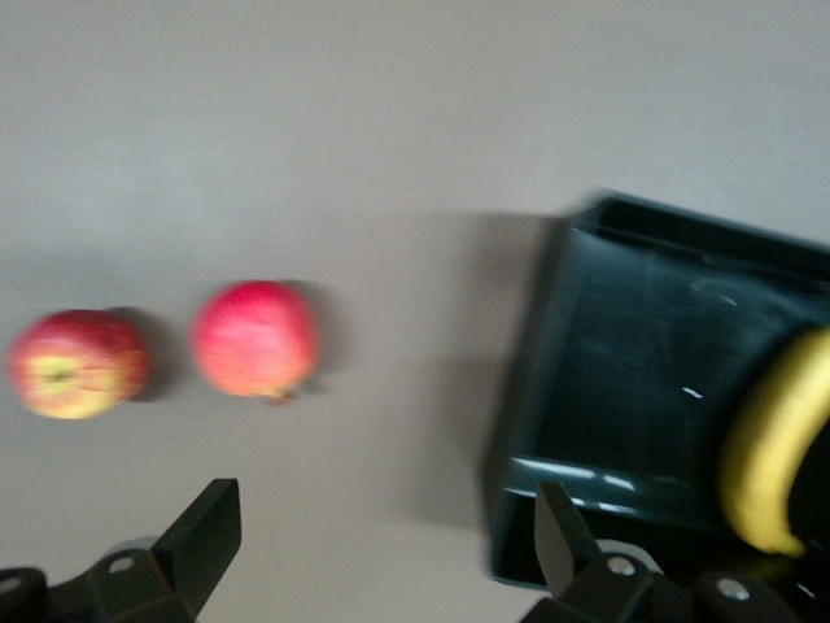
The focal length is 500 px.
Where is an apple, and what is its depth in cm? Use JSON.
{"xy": [77, 365], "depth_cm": 31.4}
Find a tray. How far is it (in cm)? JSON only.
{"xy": [610, 391], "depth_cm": 39.3}
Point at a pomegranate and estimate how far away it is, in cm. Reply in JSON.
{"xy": [256, 338], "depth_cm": 30.7}
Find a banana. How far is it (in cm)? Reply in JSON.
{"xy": [778, 448], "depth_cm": 36.2}
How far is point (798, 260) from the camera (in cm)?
32.3
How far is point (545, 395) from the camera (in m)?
0.39
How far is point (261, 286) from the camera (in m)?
0.32
